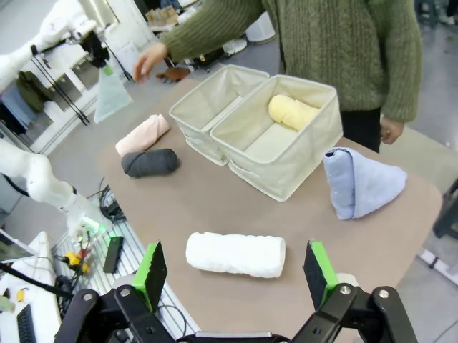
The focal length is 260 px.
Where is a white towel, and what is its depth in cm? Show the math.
Position in the image: (237, 254)
Endpoints: (234, 274), (236, 234)
Size in pixels = √((236 − 234)² + (274 − 234)²) = 40 px
Actual size ≈ 8.2 cm
Depth = focal length × actual size ÷ size in pixels = 260 × 8.2 ÷ 40 = 53.3 cm
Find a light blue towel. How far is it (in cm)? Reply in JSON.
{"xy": [357, 182], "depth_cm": 43.7}
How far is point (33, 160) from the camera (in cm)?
73.9
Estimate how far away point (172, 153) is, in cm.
79.8
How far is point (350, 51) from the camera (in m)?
0.546
